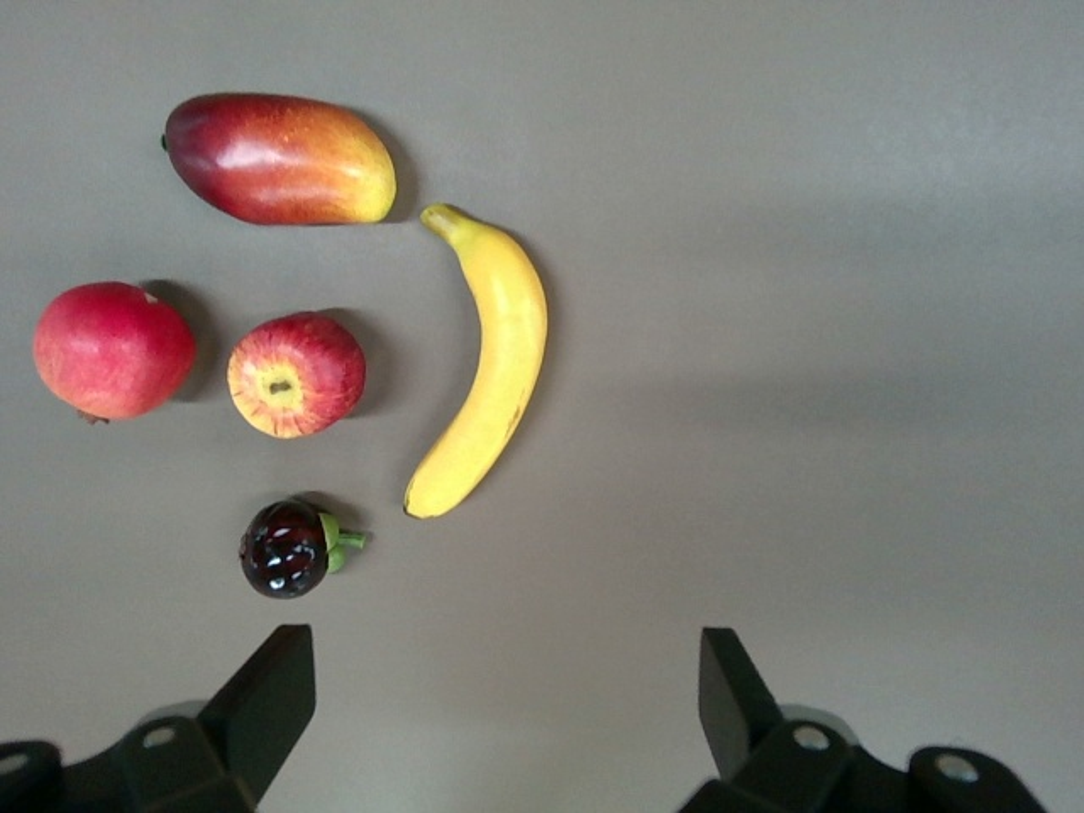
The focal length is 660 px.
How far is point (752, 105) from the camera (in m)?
0.355
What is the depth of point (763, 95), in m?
0.353
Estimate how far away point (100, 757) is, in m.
0.106
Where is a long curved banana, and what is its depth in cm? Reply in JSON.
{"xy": [502, 278], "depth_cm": 35.9}
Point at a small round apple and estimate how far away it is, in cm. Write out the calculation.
Pixel: (295, 373)
Edges: (232, 397), (364, 353)
Apparent size = √((364 - 232)² + (397 - 353)²) = 139 px
True size ≈ 7.5 cm
Depth = focal length · true size / apparent size = 660 · 7.5 / 139 = 35.6 cm
